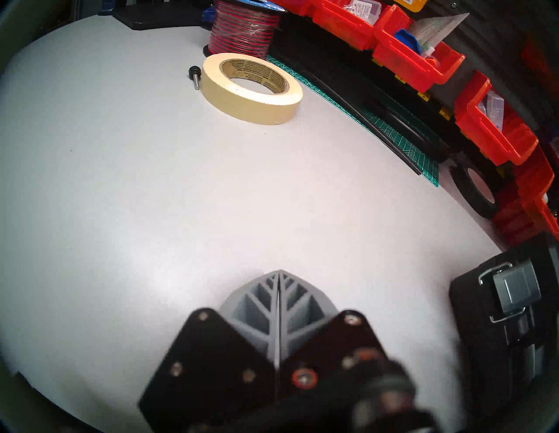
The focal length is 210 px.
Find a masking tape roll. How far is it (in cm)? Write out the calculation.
Pixel: (249, 105)
Edges: (201, 73), (298, 105)
Size in the image = √((298 - 201)² + (105 - 73)²) = 102 px
Physical size ≈ 10.5 cm
Depth = focal length · physical size / size in the image = 210 · 10.5 / 102 = 21.6 cm
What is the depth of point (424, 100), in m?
0.414
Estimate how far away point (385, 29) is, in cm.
20.9
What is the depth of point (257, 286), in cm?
10.1
